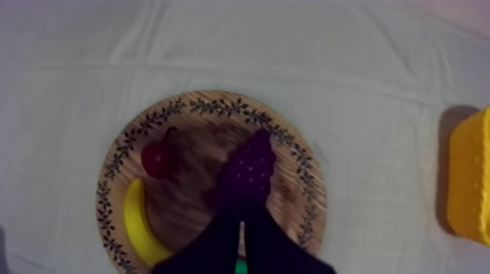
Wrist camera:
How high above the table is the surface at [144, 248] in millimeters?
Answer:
Its height is 30 millimeters.
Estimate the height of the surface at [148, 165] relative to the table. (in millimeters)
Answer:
Its height is 38 millimeters.
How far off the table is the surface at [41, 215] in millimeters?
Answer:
It's 0 millimeters up.
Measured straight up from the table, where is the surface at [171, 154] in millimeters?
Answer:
Its height is 28 millimeters.
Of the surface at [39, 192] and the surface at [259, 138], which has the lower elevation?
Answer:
It's the surface at [39, 192].
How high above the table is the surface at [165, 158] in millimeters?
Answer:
Its height is 36 millimeters.
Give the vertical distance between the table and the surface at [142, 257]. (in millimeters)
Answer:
It's 27 millimeters up.
